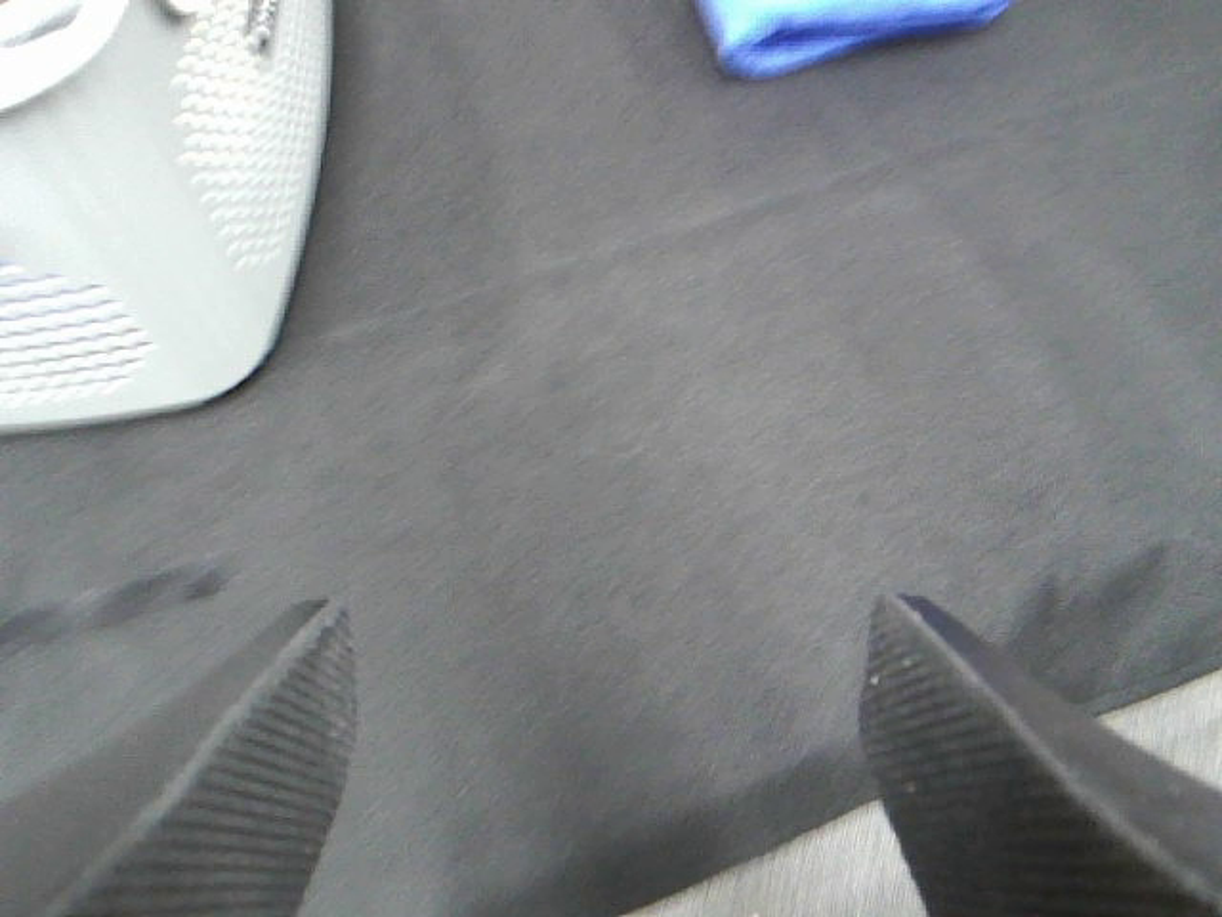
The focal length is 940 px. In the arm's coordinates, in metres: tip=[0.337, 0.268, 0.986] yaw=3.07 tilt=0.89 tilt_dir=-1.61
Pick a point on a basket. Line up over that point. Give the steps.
Basket: pixel (163, 213)
Where the gripper would land: (618, 858)
Offset right in the picture ~ -0.173 m
Offset up in the picture ~ 0.216 m
Picture right, in the arm's axes = (cos(yaw), sin(yaw)) = (cos(3.07), sin(3.07)) = (-0.997, 0.072)
Picture up, in the arm's axes = (-sin(yaw), cos(yaw)) = (-0.072, -0.997)
Move = offset right * picture right + offset up * picture up = -0.173 * (-0.997, 0.072) + 0.216 * (-0.072, -0.997) = (0.157, -0.228) m
Target = tip + move = (0.337, 0.268) + (0.157, -0.228) = (0.494, 0.040) m
Length of the move = sqrt(0.157**2 + (-0.228)**2) = 0.277 m
Lined up before moving (within 0.02 m)? 0.277 >= 0.02, so no
